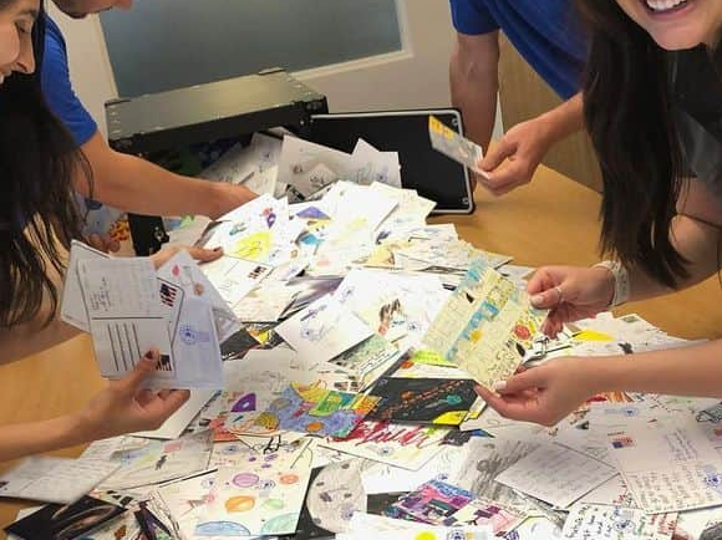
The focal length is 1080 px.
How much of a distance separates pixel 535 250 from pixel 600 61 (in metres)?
0.61

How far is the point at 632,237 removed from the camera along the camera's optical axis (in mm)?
1463

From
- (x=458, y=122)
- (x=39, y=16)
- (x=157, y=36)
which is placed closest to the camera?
(x=39, y=16)

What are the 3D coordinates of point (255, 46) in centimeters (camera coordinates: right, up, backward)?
(-36, 76, -369)

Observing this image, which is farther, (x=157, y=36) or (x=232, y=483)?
(x=157, y=36)

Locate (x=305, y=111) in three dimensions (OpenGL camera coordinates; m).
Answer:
(-0.12, 0.34, -2.30)

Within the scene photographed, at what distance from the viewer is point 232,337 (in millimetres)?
1767

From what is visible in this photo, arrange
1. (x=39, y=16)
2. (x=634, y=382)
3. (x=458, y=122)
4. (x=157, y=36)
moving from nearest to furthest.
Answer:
(x=634, y=382) → (x=39, y=16) → (x=458, y=122) → (x=157, y=36)

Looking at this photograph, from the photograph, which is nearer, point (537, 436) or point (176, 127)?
point (537, 436)

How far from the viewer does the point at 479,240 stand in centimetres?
203

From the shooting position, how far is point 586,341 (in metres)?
1.55

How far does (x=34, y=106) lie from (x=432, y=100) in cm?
247

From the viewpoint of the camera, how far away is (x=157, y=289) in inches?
52.3

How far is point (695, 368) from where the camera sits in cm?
124

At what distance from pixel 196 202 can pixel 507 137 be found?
2.03ft

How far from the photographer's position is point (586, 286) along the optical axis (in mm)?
1494

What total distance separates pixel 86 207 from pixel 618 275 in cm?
128

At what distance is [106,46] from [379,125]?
5.49 feet

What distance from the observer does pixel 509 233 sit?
205cm

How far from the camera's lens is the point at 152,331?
4.44 ft

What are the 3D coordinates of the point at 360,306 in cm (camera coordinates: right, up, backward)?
(0, -6, -174)

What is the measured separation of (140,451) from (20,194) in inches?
16.0
